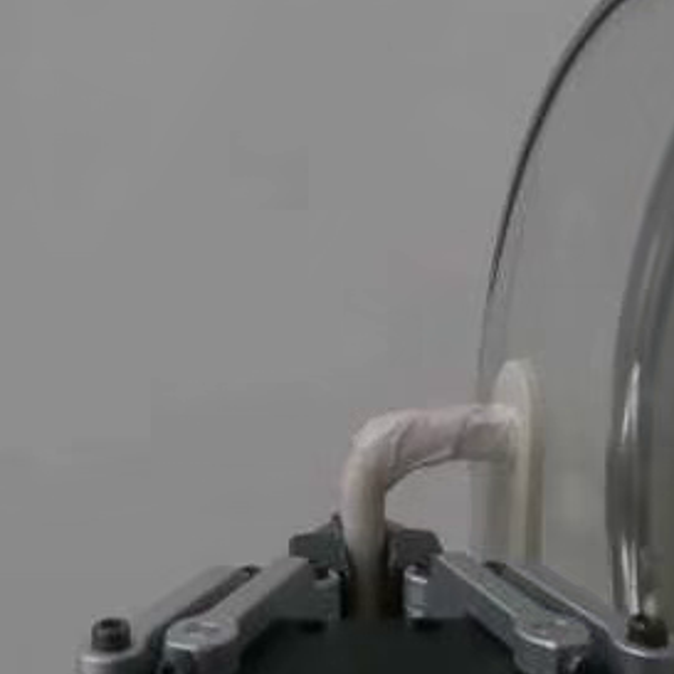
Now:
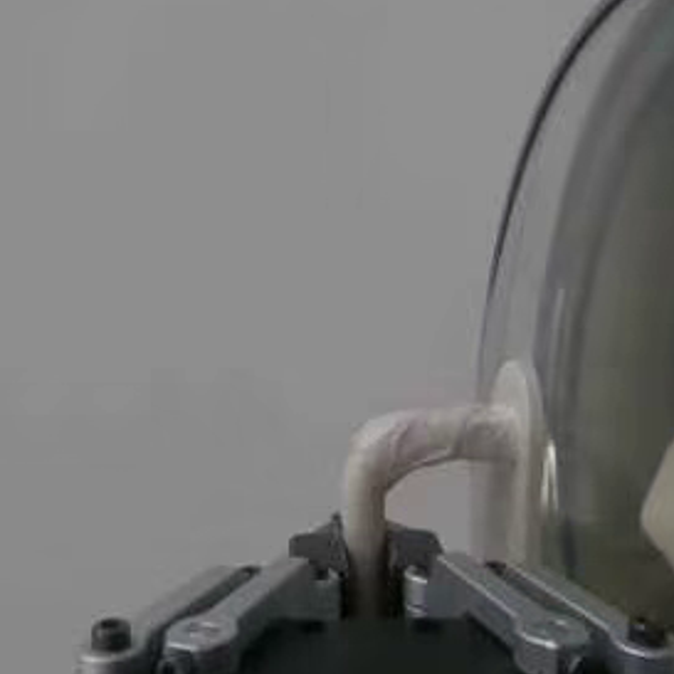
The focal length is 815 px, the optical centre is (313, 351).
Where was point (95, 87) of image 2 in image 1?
[197, 59]
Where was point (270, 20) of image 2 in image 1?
[366, 3]
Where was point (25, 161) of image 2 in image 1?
[129, 126]
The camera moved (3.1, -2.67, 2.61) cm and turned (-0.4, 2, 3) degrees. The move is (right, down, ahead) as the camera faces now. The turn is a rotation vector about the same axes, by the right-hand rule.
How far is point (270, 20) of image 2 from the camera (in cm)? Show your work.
In image 1: (366, 3)
Lens distortion: small
With the camera's turn undone = (366, 3) rotated by (0.4, -2, -3) degrees = (319, -5)
Disparity in x = 319 − 270 = 49 px
Pixels from centre = 319 − 313 = 6 px
Depth = (focal length × move right − pixels from centre × move ahead) ÷ disparity = (815 × 3.1 − 6 × 2.61) ÷ 49 = (2526.5 − 15.66) ÷ 49 = 2510.84 ÷ 49 = 51.2 cm
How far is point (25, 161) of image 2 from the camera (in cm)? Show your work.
In image 1: (129, 126)
Lens distortion: small
With the camera's turn undone = (129, 126) rotated by (0.4, -2, -3) degrees = (87, 129)
Disparity in x = 87 − 25 = 62 px
Pixels from centre = 87 − 313 = -226 px
Depth = (focal length × move right − pixels from centre × move ahead) ÷ disparity = (815 × 3.1 − (-226) × 2.61) ÷ 62 = (2526.5 − (-589.86)) ÷ 62 = 3116.36 ÷ 62 = 50.3 cm
